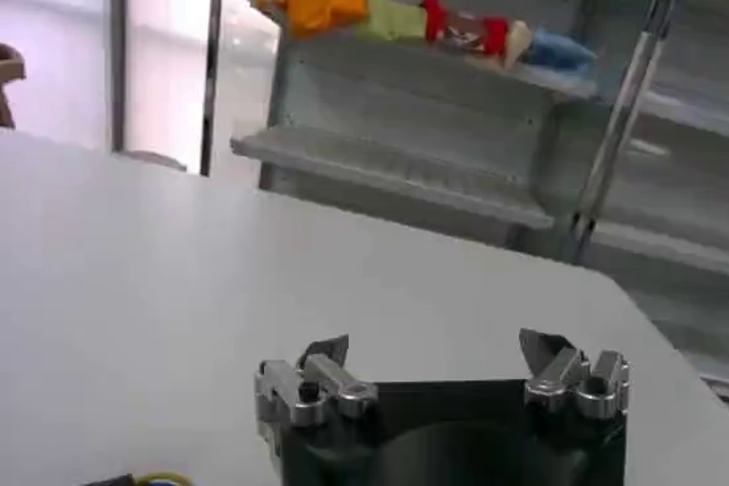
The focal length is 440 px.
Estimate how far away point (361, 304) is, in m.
0.417
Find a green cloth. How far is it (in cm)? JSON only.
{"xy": [394, 23], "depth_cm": 103.8}
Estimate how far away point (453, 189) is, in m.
1.232
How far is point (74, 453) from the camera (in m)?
0.215
